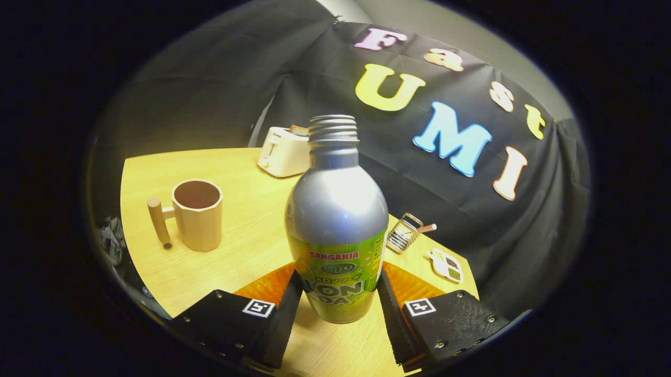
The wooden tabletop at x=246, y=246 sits 28.1cm from the camera.
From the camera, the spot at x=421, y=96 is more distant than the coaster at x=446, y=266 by 19.0cm.
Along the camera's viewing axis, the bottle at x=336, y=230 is 7.9cm out.
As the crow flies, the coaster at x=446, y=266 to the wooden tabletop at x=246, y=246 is 53.5cm.
